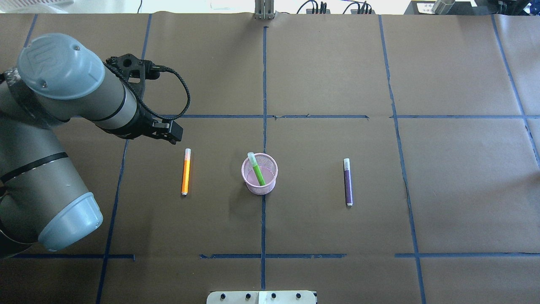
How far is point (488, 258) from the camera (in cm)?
76.0
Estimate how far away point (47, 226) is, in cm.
35.6
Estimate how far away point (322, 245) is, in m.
0.77
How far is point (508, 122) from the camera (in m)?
0.90
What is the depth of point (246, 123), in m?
0.89
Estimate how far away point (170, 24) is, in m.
1.02
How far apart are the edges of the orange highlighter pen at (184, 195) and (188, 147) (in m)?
0.14
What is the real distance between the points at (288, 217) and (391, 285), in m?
0.30
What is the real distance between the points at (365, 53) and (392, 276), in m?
0.68
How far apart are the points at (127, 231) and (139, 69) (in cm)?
46.8
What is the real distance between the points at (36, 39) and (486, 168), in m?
1.03
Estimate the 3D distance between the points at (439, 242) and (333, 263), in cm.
28.7
